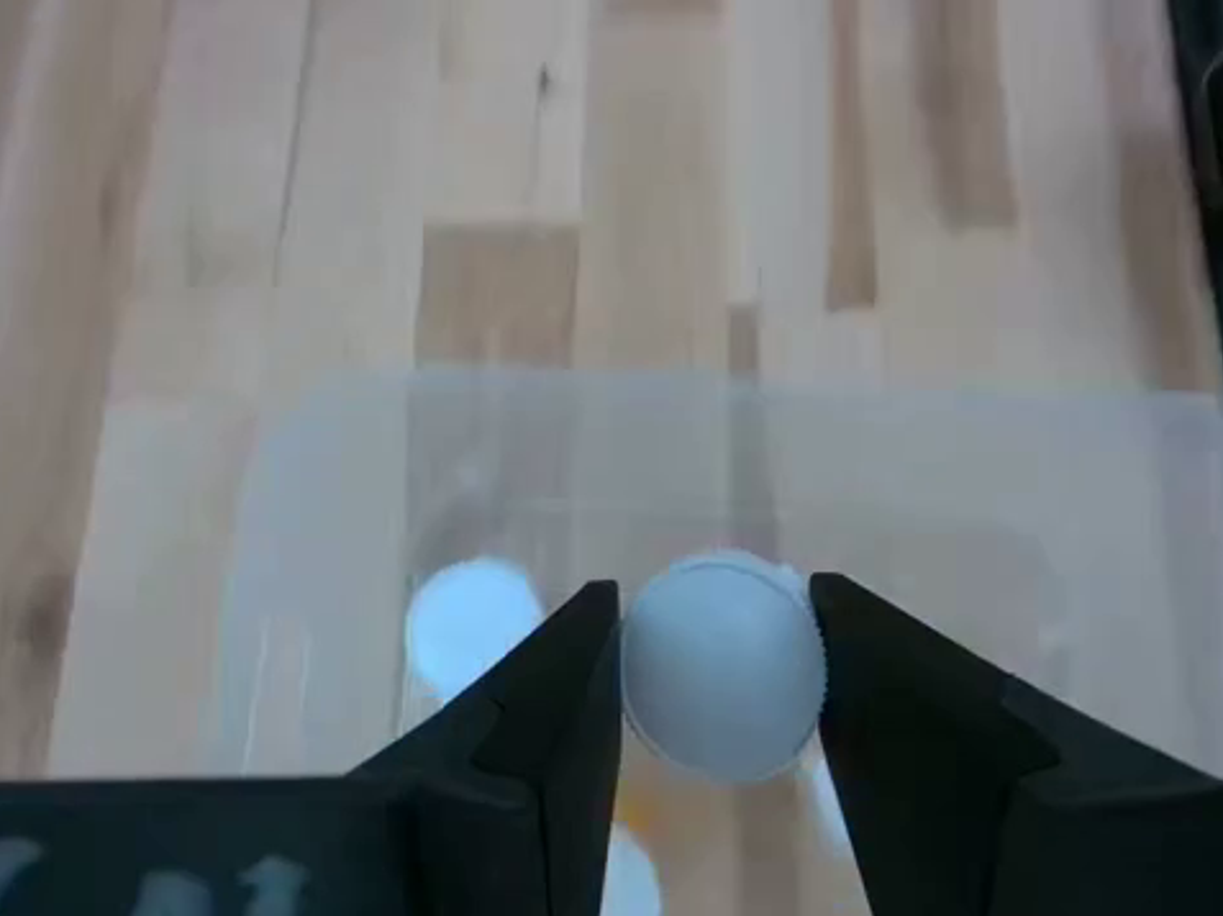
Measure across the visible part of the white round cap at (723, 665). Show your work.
Physical size ≈ 2.6 cm
Opposite edges: (723, 552), (723, 778)
Apparent size = 778 - 552 = 226 px
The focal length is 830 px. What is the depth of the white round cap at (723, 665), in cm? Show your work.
Distance = focal length · physical size / apparent size = 830 · 2.6 / 226 = 9.5 cm
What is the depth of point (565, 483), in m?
0.230
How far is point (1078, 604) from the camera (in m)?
0.222
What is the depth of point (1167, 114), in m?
0.256
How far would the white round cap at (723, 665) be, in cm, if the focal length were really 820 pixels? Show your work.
Distance = focal length · physical size / apparent size = 820 · 2.6 / 226 = 9.4 cm
